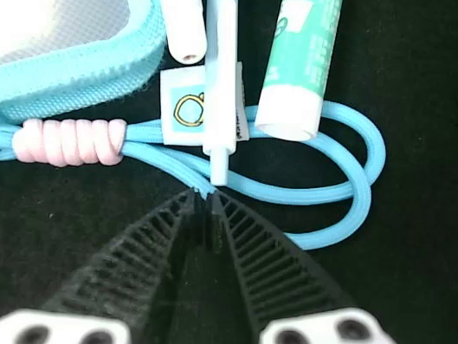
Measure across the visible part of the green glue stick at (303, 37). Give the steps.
Physical size ≈ 1.9 cm
Edge pixels: (275, 32), (333, 44)
Size in the image = √((333 - 275)² + (44 - 32)²) = 59 px
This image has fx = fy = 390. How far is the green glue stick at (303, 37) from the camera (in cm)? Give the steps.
Distance from the camera = focal length · physical size / size in the image = 390 · 1.9 / 59 = 12.6 cm
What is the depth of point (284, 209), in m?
0.14
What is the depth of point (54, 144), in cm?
12.9
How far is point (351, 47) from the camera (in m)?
0.14
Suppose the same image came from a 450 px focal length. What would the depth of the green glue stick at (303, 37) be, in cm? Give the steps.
Distance from the camera = focal length · physical size / size in the image = 450 · 1.9 / 59 = 14.5 cm
